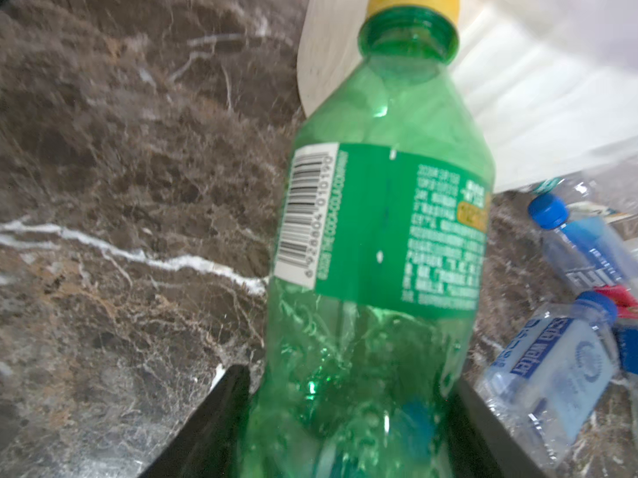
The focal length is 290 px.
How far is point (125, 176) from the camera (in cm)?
19.2
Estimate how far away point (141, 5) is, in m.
0.219
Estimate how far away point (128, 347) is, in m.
0.174
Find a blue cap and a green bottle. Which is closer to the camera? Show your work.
Blue cap: at (546, 209), depth ≈ 28.5 cm
Green bottle: at (374, 293), depth ≈ 6.0 cm
Comparison: 6.0 < 28.5
Closer to the camera: green bottle
